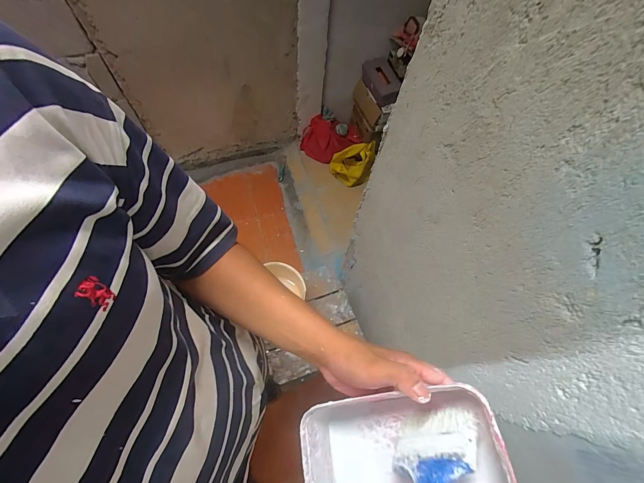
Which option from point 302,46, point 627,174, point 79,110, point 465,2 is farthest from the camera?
point 302,46

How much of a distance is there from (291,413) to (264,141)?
1.370 metres

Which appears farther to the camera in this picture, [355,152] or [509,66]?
[355,152]

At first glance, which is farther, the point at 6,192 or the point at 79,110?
the point at 79,110

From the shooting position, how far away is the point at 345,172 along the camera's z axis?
1.625 meters

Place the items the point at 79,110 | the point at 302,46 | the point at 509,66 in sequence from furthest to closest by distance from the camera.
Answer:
the point at 302,46, the point at 509,66, the point at 79,110

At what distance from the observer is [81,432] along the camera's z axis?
18.9 cm

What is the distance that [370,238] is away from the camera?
104.6 cm

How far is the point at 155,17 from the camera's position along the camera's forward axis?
4.659 feet

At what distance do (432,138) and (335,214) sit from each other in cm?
108.0

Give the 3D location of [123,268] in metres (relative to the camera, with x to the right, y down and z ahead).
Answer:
(-0.139, 0.019, 0.213)

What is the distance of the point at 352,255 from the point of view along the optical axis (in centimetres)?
124.4

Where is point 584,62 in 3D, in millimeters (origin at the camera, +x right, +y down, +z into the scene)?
(268, -183, 312)

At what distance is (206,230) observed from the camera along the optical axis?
36.4 cm

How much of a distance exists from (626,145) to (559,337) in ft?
0.846

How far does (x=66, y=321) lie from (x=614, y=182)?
1.570 feet

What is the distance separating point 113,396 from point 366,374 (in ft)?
0.695

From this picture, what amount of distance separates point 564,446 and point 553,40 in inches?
21.65

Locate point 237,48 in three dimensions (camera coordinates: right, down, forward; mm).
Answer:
(-401, -920, 1452)

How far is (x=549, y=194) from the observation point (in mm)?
383

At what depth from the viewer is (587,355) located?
0.385m

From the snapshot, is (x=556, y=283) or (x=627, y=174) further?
(x=556, y=283)

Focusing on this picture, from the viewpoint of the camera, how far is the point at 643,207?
29.5 centimetres
